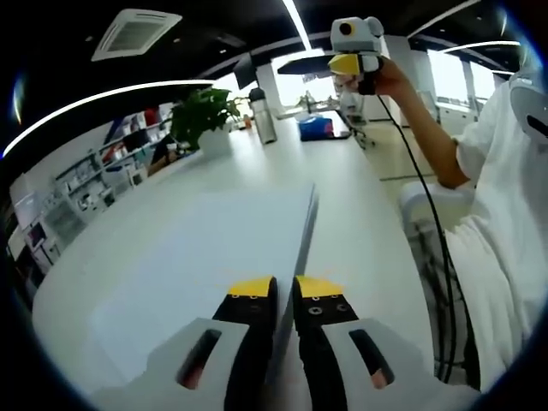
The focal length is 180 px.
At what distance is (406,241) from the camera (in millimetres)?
143

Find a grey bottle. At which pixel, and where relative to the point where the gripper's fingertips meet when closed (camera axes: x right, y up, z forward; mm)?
(259,116), offset (-85, 384, 530)

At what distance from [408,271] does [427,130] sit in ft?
0.978

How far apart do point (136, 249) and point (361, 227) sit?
14.10 inches

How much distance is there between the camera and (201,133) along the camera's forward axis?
64.4 centimetres

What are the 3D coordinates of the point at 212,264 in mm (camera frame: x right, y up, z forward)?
(-71, -64, 168)

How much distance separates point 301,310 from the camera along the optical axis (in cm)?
7.8

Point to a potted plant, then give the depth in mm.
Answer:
(201, 116), 606 mm

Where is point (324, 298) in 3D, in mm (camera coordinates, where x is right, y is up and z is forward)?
(22, -51, 84)

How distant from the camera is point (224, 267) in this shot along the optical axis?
0.160 metres

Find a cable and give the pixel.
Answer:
(438, 226)

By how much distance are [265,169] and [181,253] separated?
28.7cm

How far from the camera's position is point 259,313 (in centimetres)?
7.4

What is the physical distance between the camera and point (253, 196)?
27.5 centimetres

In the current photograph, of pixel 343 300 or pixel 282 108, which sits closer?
pixel 343 300

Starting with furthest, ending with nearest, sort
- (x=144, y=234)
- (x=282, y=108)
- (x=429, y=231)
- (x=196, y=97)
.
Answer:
(x=282, y=108) > (x=196, y=97) > (x=144, y=234) > (x=429, y=231)

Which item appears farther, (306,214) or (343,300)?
(306,214)

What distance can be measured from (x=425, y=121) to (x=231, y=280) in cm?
40.5

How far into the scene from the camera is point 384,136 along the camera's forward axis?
11.300ft

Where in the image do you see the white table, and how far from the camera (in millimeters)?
[360, 205], 213 millimeters

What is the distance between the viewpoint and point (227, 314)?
0.234 ft
